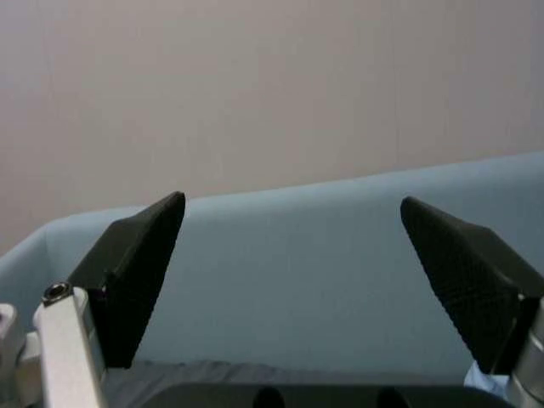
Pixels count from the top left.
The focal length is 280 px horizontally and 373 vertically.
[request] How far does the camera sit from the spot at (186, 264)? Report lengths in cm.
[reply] 45.6 centimetres.
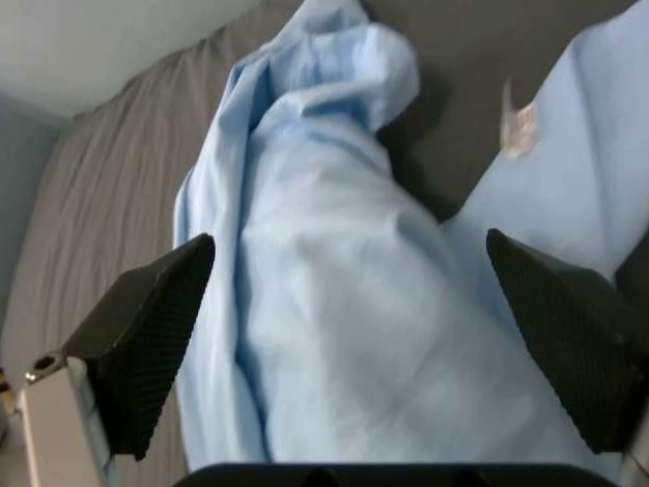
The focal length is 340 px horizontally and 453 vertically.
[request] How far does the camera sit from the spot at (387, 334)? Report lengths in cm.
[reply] 15.8 centimetres.
